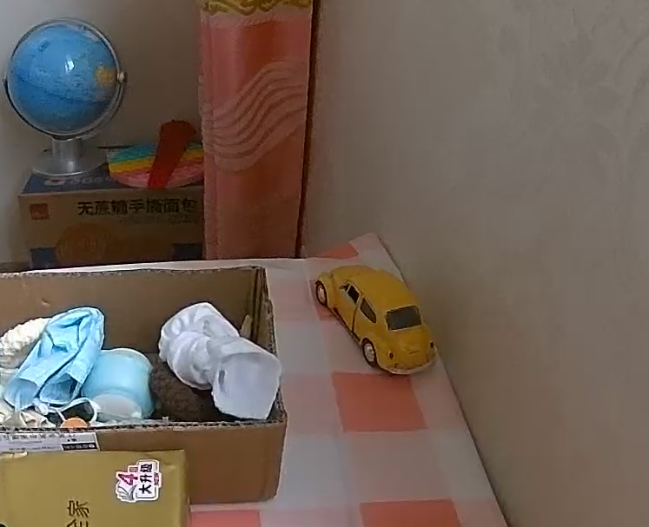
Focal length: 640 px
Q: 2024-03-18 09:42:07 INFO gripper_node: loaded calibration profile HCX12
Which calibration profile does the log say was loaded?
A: The log says calibration profile HCX12 was loaded.
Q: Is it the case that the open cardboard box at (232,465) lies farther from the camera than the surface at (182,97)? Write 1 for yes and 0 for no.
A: 0
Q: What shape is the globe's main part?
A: It is round, like a ball.
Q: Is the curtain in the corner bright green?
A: No, the curtain is a pinkish orange colour.
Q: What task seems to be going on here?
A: Possibly sorting or packing household items
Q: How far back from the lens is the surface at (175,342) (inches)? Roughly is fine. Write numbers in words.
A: Fourteen inches.
